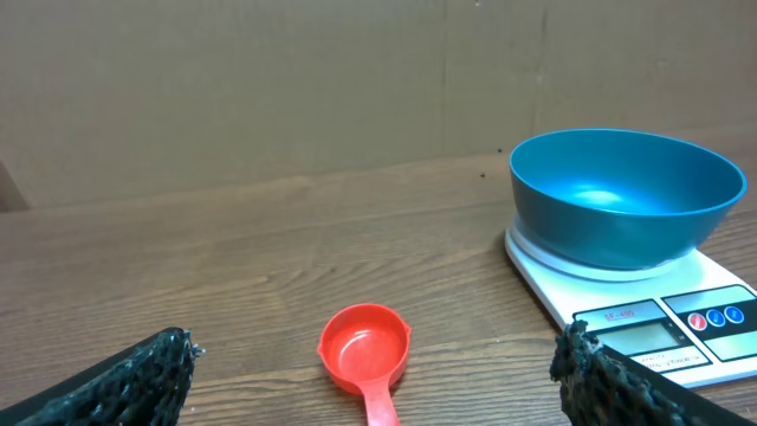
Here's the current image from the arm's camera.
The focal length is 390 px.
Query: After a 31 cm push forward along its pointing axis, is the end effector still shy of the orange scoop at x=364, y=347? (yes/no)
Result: No
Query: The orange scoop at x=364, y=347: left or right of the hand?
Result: left
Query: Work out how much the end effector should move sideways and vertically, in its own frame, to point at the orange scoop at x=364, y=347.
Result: 1.1 cm left, 15.1 cm down
